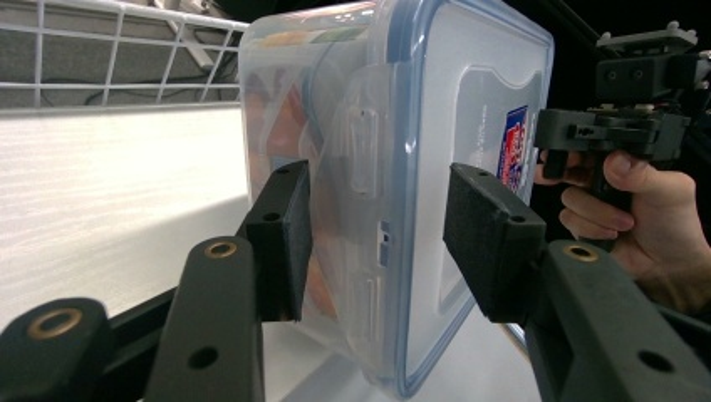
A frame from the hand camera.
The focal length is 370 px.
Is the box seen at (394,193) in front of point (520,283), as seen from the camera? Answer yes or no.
No
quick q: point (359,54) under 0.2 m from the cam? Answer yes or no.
Yes
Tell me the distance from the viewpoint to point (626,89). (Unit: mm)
262 mm
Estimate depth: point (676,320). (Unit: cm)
6.6 cm
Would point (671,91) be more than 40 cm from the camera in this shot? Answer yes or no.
No
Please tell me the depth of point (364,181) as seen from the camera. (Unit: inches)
4.6 in
